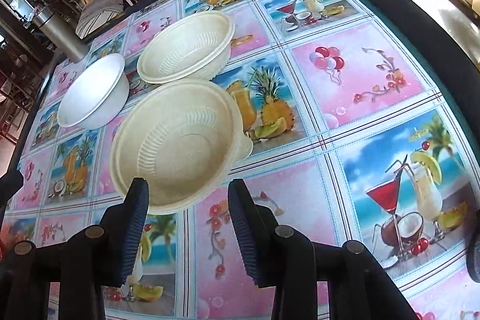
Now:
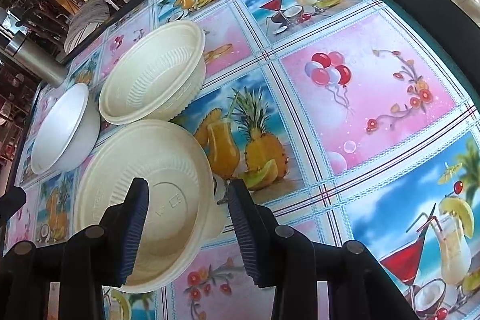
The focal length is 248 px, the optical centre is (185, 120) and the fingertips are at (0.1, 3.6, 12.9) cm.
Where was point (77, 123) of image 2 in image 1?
[113, 84]
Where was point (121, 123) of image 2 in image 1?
[159, 82]
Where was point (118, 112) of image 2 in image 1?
[154, 75]
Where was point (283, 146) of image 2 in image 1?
[291, 108]
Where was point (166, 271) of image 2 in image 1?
[190, 197]
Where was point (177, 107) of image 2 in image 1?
[207, 75]
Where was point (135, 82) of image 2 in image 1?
[168, 56]
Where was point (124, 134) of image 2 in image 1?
[160, 92]
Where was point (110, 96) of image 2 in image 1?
[147, 63]
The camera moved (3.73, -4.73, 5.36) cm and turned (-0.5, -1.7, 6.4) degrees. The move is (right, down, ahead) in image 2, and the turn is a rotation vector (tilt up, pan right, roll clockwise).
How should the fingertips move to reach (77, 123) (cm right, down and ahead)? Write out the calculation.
Same point in image 1: (113, 84)
Lens distortion: too large to triangulate
Estimated depth ≈ 28.1 cm
Right of the camera ≈ -13.1 cm
Down from the camera ≈ 0.3 cm
Offset = (right, down, depth) − fingertips = (-13.1, 0.3, 28.1) − (0.1, 3.6, 12.9) = (-13.2, -3.3, 15.2) cm
Would closing now pinch that exact spot? no
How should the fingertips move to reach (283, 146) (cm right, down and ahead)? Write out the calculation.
Same point in image 1: (291, 108)
Lens distortion: small
With the camera's turn undone = (291, 108) rotated by (0.5, 1.7, -6.4) degrees = (298, 93)
Disparity in y = 93 − 146 = -53 px
Pixels from centre = 93 − 120 = -27 px
Depth = (focal length × move down − pixels from centre × move ahead) ÷ disparity = (248 × (-4.73) − (-27) × 5.36) ÷ (-53) = (-1173.04 − (-144.72)) ÷ (-53) = -1028.32 ÷ (-53) = 19.4 cm
Right of the camera ≈ 8.2 cm
Down from the camera ≈ 2.1 cm
Offset = (right, down, depth) − fingertips = (8.2, 2.1, 19.4) − (0.1, 3.6, 12.9) = (8.1, -1.5, 6.5) cm
Would closing now pinch that exact spot? no
